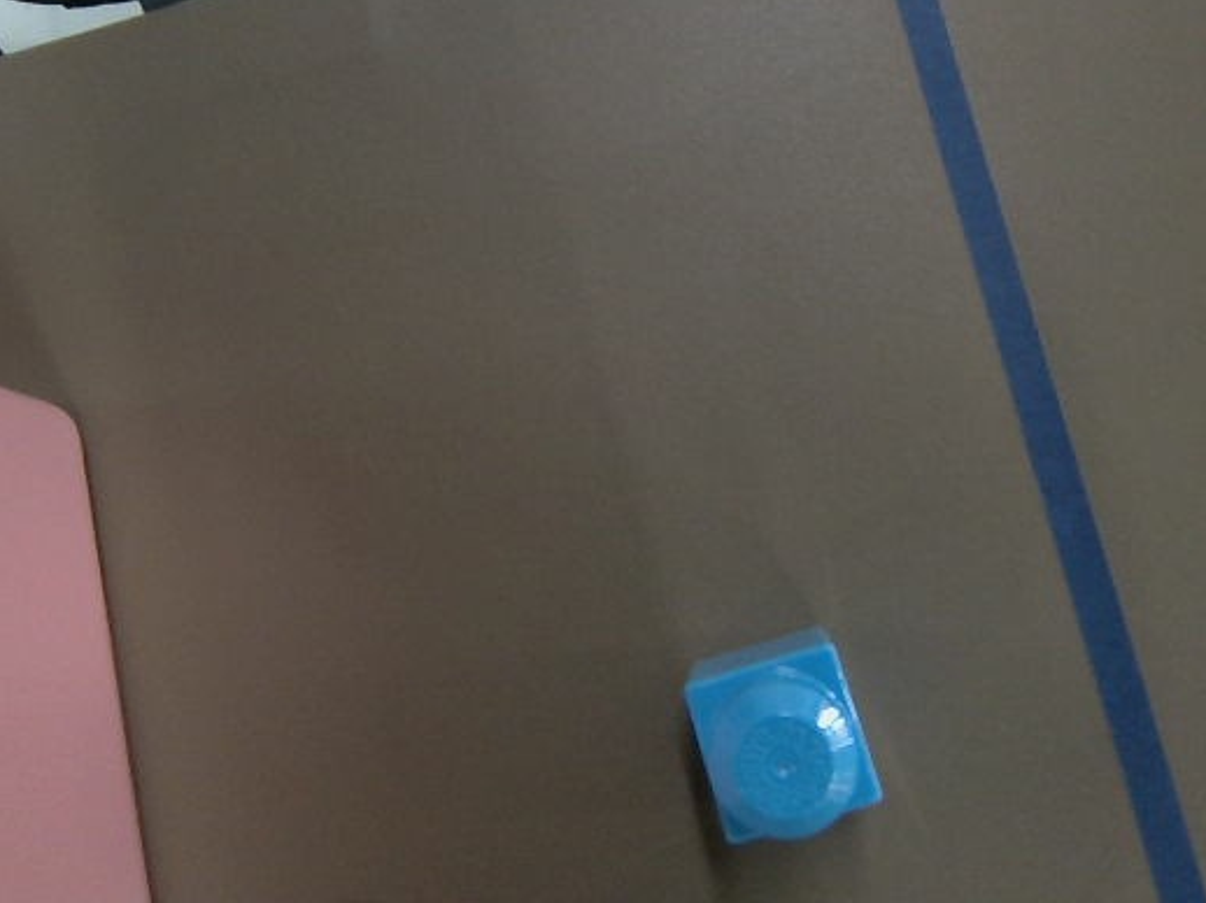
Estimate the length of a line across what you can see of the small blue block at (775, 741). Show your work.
Real size ~ 3.0 cm
Edges: (705, 762), (858, 718)
Apparent size = sqrt((858 - 705)**2 + (762 - 718)**2) = 159 px
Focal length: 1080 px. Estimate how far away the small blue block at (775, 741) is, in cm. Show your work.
Depth = focal length * real size / apparent size = 1080 * 3.0 / 159 = 20.4 cm
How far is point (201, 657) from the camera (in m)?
0.26
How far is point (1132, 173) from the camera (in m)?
0.26
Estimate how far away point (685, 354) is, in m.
0.26
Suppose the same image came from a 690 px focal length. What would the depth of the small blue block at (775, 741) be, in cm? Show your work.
Depth = focal length * real size / apparent size = 690 * 3.0 / 159 = 13.0 cm
